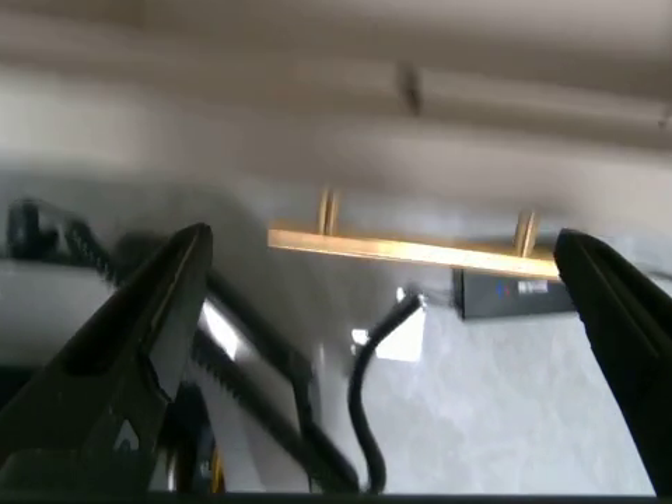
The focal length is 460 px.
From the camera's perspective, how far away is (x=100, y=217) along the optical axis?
2.100 feet

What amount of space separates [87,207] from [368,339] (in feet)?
1.45

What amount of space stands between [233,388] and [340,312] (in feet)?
0.94

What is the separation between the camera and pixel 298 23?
0.26 meters

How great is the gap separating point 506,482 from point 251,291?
0.53 metres

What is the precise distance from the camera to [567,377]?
685 millimetres

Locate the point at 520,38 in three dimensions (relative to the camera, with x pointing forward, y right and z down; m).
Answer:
(0.265, 0.110, -0.128)

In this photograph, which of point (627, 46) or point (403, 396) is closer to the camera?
point (627, 46)

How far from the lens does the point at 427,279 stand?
2.152 ft

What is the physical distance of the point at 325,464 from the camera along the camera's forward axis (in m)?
0.44

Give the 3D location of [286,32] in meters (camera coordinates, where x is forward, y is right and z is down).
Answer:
(0.262, -0.029, -0.127)

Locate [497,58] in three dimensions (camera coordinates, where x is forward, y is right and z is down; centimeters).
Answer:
(26.6, 9.7, -11.6)

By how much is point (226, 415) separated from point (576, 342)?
1.737 ft

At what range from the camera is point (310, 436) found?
0.43 m

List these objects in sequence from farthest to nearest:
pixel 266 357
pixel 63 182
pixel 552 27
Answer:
pixel 63 182 → pixel 266 357 → pixel 552 27

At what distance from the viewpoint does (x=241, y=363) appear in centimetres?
41.2

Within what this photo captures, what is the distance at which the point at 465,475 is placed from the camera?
74.2 centimetres

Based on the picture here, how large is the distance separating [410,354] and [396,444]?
0.16 metres

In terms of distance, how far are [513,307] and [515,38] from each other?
1.526 feet

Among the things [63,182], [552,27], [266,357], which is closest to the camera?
[552,27]

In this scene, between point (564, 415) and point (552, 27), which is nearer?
point (552, 27)

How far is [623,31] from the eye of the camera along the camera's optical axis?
0.870 ft
